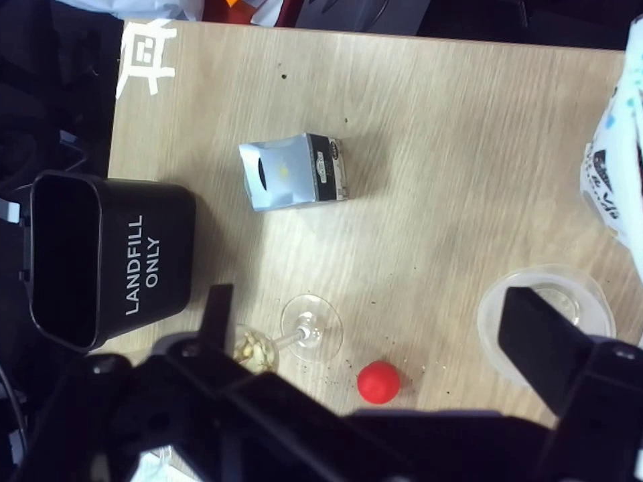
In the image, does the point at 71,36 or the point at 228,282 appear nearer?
the point at 228,282

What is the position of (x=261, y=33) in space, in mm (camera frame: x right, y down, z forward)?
(-70, -242, 569)

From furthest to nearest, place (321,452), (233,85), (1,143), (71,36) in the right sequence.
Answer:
(71,36) > (1,143) > (233,85) > (321,452)

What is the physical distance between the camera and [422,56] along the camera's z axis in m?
0.492

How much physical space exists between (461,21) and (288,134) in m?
0.711

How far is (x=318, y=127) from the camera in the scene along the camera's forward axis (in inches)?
21.73

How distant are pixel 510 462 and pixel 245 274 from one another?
0.549 metres

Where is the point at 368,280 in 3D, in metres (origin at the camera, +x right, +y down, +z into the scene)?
(0.050, 0.043, 0.544)

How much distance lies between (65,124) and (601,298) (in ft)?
4.423

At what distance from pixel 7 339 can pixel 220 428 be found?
122.64 inches

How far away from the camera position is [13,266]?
2542mm

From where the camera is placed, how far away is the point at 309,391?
595mm

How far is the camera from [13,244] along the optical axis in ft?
8.235

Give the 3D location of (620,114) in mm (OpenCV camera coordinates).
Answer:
(164, -70, 287)

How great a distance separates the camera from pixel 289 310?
597mm

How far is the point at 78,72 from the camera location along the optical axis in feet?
4.777

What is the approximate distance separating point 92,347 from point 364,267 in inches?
11.88

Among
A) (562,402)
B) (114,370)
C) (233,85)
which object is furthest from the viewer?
(233,85)

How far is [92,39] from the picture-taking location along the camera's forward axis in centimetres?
145.0

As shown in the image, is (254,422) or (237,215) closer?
(254,422)

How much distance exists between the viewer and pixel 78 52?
1459 mm

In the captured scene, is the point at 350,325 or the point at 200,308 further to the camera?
the point at 200,308

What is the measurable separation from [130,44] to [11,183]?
84.0 cm
